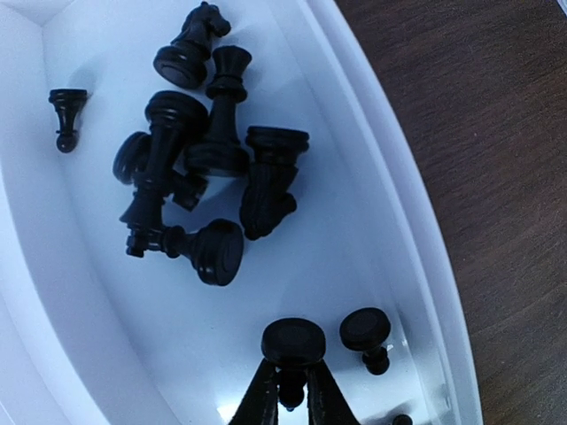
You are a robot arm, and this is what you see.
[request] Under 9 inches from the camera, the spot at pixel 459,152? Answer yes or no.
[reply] yes
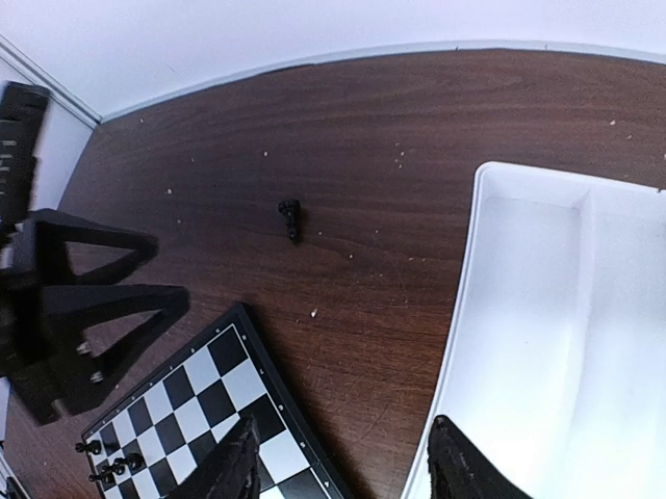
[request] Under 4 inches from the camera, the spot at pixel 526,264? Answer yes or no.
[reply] no
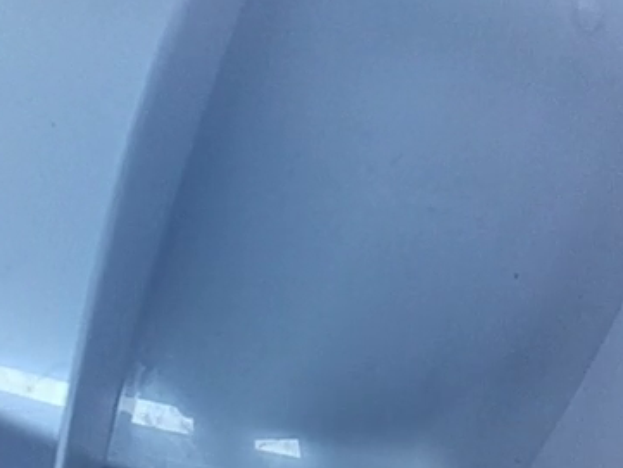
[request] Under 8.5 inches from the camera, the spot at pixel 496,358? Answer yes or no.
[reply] yes
